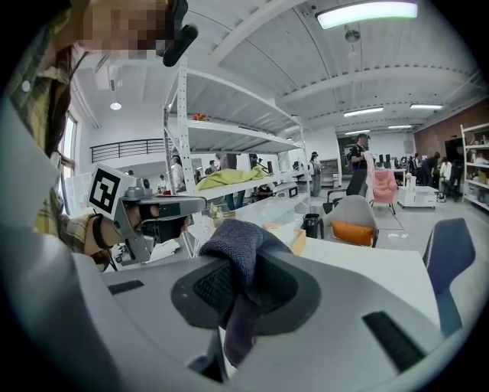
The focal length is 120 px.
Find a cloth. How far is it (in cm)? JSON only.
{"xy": [228, 176], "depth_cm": 97.1}
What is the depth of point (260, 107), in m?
1.172
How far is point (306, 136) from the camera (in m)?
5.076
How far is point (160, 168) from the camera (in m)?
5.618
